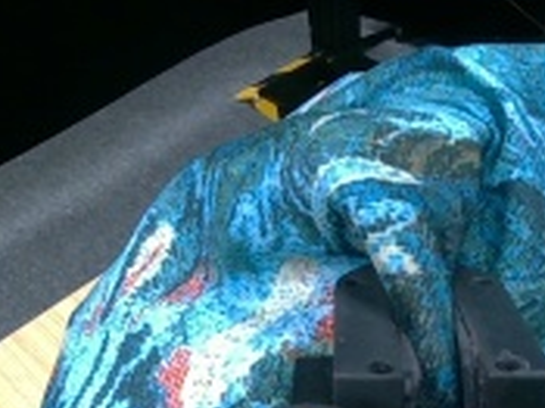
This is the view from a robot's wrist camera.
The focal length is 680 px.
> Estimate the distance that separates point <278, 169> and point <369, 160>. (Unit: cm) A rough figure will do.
2 centimetres
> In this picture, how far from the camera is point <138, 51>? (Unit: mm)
1582 millimetres
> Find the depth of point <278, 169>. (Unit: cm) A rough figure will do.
12 centimetres
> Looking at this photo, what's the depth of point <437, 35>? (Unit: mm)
1799 millimetres
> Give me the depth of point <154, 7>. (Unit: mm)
1553 millimetres
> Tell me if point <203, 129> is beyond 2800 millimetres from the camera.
no
